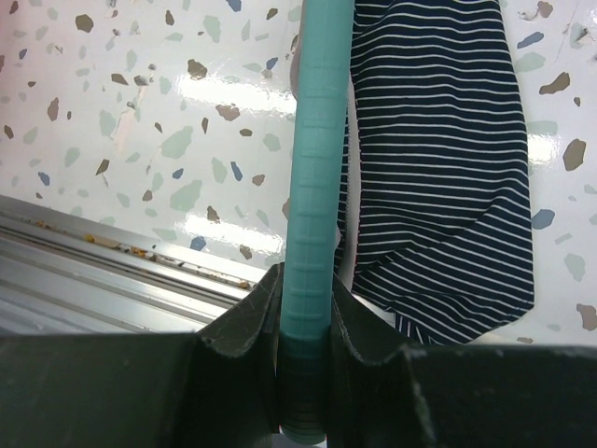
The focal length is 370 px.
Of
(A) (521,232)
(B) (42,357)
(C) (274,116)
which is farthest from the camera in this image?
(C) (274,116)

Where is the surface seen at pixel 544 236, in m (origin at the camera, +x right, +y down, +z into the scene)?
(0.162, 0.005, 0.247)

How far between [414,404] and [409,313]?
22.6 cm

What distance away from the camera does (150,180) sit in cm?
31.1

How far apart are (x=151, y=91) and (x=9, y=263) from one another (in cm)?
22.4

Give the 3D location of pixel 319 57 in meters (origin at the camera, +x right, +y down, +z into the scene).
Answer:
(0.003, -0.035, 0.075)

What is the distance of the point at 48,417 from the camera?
0.03 meters

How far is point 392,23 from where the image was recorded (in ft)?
0.81

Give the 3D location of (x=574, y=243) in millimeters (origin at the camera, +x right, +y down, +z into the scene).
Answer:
(180, 9, 243)

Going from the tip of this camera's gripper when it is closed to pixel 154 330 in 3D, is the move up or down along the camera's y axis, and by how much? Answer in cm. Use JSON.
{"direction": "down", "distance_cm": 7.1}

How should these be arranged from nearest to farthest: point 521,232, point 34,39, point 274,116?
point 521,232 < point 274,116 < point 34,39

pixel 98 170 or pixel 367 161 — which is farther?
pixel 98 170

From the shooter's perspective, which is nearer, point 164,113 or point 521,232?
point 521,232

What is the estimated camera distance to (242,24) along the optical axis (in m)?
0.28

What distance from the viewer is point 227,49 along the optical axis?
0.28m

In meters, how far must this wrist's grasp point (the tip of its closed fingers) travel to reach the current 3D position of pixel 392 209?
0.13

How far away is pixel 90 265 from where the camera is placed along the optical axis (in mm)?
333

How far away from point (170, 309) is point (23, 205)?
0.589 feet

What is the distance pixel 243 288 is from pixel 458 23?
0.25 meters

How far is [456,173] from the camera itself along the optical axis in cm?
24.5

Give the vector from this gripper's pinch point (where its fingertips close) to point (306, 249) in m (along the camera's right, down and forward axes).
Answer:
(0.002, -0.014, -0.069)

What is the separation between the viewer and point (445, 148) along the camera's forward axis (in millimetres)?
246

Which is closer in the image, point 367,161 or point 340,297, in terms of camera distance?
point 340,297

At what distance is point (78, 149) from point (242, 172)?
0.522ft

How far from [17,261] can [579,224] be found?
0.47m

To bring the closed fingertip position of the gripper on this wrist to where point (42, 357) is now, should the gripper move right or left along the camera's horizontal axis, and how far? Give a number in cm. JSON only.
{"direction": "left", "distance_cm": 2.3}

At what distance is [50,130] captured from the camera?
330mm
